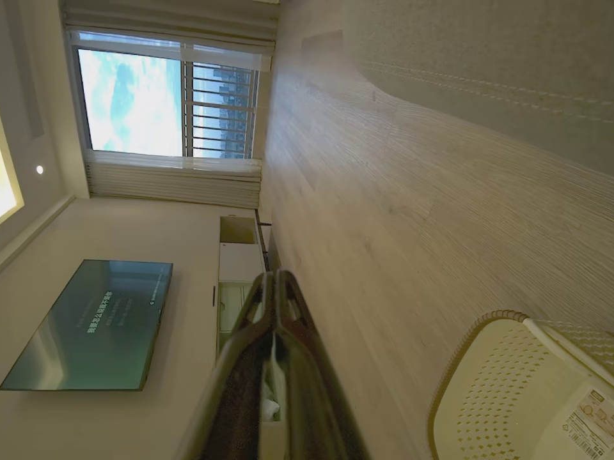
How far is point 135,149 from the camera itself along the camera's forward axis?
3.669 m

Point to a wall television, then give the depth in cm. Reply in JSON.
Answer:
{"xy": [93, 325], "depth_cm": 191.6}

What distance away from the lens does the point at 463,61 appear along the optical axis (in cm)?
24.9

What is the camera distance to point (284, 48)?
2690mm

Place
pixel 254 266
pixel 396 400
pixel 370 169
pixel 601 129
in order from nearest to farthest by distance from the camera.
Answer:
pixel 601 129 < pixel 396 400 < pixel 370 169 < pixel 254 266

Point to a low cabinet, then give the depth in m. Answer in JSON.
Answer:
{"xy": [237, 268], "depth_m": 2.123}

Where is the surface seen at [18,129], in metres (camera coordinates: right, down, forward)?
(-2.827, -0.993, 2.755)

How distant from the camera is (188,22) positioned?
121.60 inches

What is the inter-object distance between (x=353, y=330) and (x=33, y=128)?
3784 mm

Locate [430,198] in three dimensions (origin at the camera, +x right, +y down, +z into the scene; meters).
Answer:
(0.292, -0.075, 0.791)

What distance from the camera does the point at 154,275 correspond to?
2431 mm

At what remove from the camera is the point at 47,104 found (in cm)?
307.6

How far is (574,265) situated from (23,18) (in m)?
4.400

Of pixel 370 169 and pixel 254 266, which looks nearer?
pixel 370 169

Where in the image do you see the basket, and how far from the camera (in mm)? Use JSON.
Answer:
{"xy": [478, 383], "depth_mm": 502}

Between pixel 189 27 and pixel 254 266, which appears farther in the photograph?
pixel 189 27

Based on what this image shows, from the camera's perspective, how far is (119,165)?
347.2 cm

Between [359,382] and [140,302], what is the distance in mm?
1735

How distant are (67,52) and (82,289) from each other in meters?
2.574

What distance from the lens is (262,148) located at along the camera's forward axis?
372.0 centimetres
